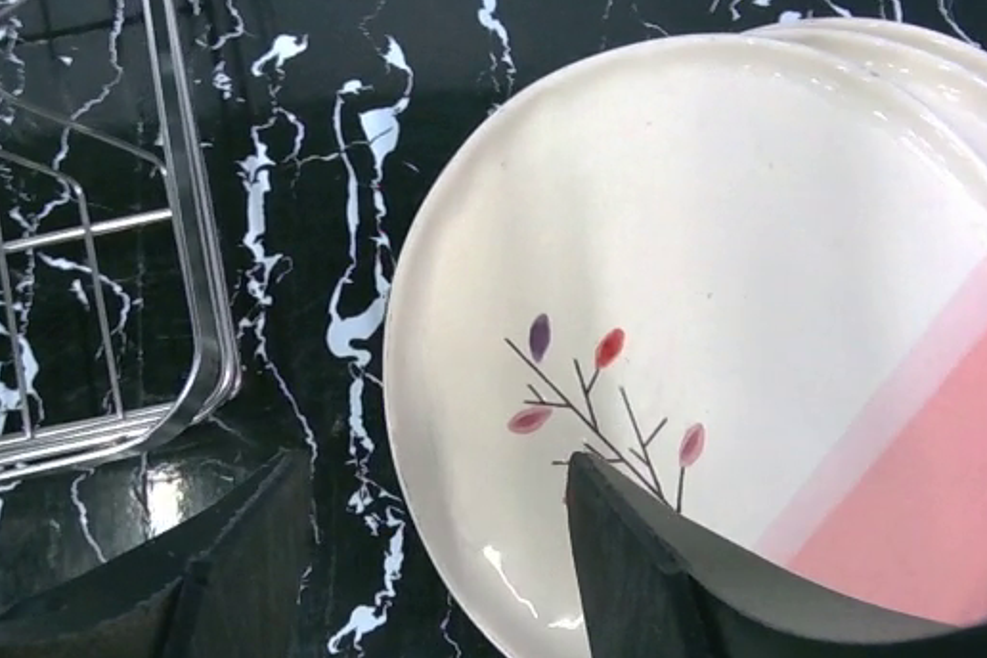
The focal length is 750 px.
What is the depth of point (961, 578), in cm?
21.4
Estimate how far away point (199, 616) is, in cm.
8.4
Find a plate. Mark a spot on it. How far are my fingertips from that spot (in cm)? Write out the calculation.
Where the fingertips would meet: at (436, 473), depth: about 14.9 cm
Plate: at (708, 247), depth: about 22.0 cm
Forward = object depth - fingertip depth = 22.0 - 14.9 = 7.1 cm
Right of the fingertips: about 7.9 cm
Down from the fingertips: about -5.7 cm
Straight-line distance = sqrt(forward^2 + right^2 + down^2) = sqrt(7.1^2 + 7.9^2 + (-5.7)^2) = 12.1 cm
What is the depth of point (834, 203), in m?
0.220
